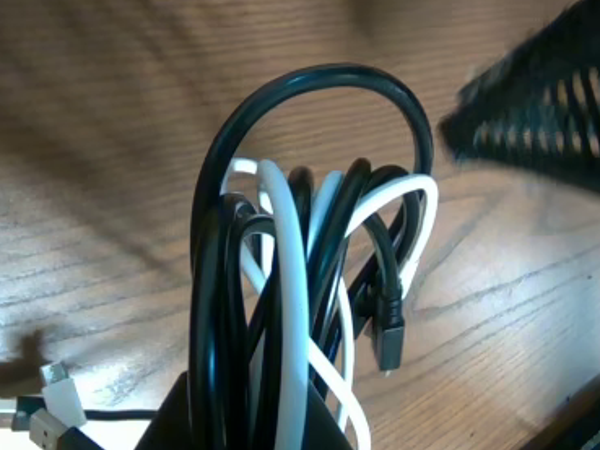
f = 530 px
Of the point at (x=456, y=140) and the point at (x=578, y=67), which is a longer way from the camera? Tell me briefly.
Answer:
The point at (x=456, y=140) is deeper.
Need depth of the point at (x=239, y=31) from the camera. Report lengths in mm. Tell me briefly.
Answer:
It's about 215 millimetres away.
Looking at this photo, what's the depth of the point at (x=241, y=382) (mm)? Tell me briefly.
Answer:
Estimated at 79 millimetres.
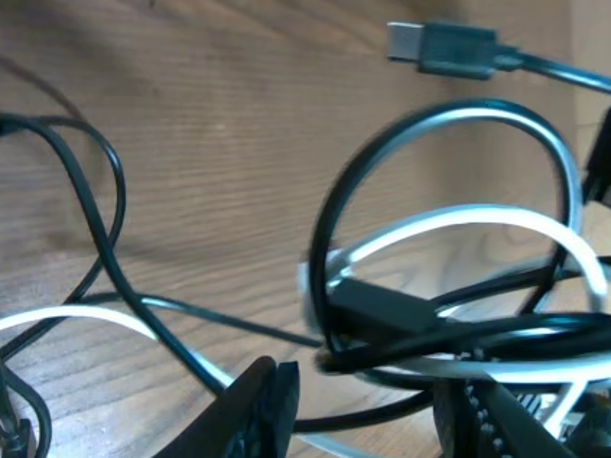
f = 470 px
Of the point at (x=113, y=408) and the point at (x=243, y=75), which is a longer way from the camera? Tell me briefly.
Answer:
The point at (x=243, y=75) is deeper.
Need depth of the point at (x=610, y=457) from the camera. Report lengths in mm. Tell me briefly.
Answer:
It's about 372 millimetres away.
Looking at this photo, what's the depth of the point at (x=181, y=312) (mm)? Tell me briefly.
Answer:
Estimated at 244 millimetres.
